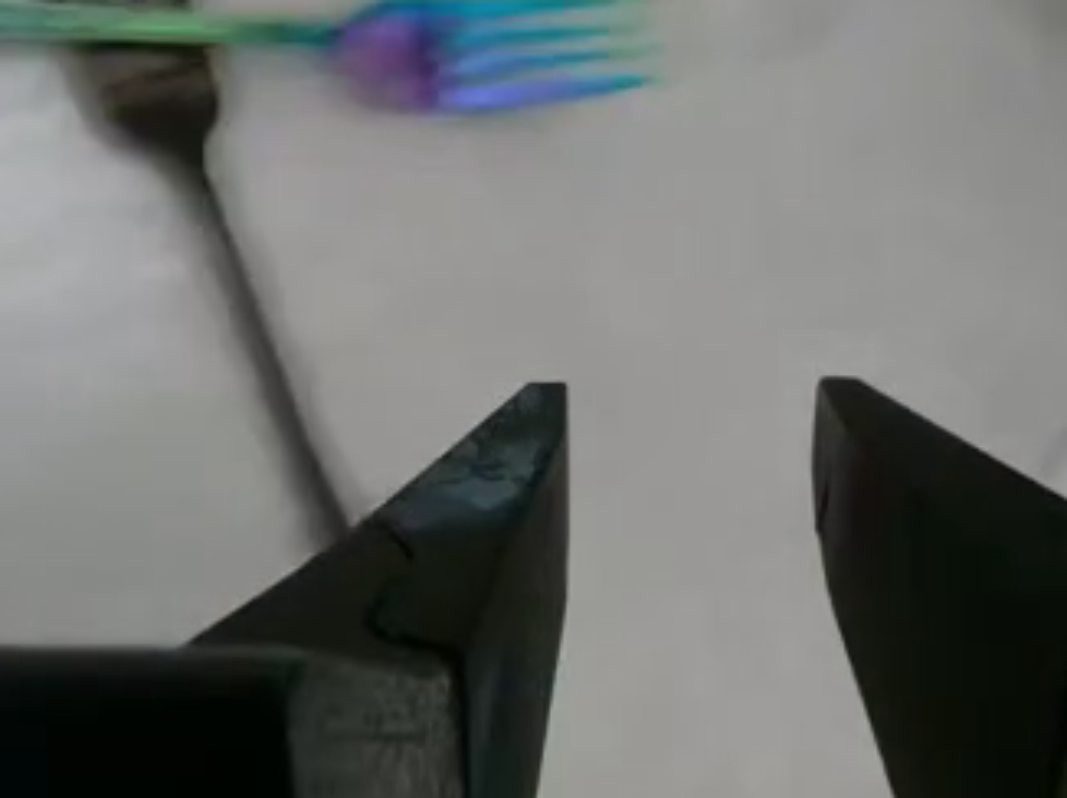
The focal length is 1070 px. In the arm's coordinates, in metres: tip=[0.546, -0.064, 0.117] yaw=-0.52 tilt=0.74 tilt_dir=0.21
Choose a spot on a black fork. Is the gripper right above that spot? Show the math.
Black fork: at (181, 142)
Going straight down, the gripper lands at: (293, 409)
Error right in the picture ≈ -0.023 m
Error up in the picture ≈ 0.050 m
Picture right, in the arm's axes = (cos(yaw), sin(yaw)) = (cos(-0.52), sin(-0.52)) = (0.868, -0.497)
Picture up, in the arm's axes = (-sin(yaw), cos(yaw)) = (0.497, 0.868)
Move = error right × picture right + error up × picture up = -0.023 × (0.868, -0.497) + 0.050 × (0.497, 0.868) = (0.005, 0.055) m
Target = tip + move = (0.546, -0.064) + (0.005, 0.055) = (0.551, -0.009) m
Length of the move = √(0.005² + 0.055²) = 0.055 m
Lined up (within 0.02 m)? 0.055 ≥ 0.02, so no
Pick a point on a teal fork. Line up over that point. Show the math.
Teal fork: at (18, 17)
Going straight down, the gripper lands at: (293, 409)
Error right in the picture ≈ -0.052 m
Error up in the picture ≈ 0.069 m
Picture right, in the arm's axes = (cos(yaw), sin(yaw)) = (cos(-0.52), sin(-0.52)) = (0.868, -0.497)
Picture up, in the arm's axes = (-sin(yaw), cos(yaw)) = (0.497, 0.868)
Move = error right × picture right + error up × picture up = -0.052 × (0.868, -0.497) + 0.069 × (0.497, 0.868) = (-0.011, 0.086) m
Target = tip + move = (0.546, -0.064) + (-0.011, 0.086) = (0.535, 0.022) m
Length of the move = √((-0.011)² + 0.086²) = 0.087 m
Lined up to begin with (within 0.02 m)? 0.087 ≥ 0.02, so no
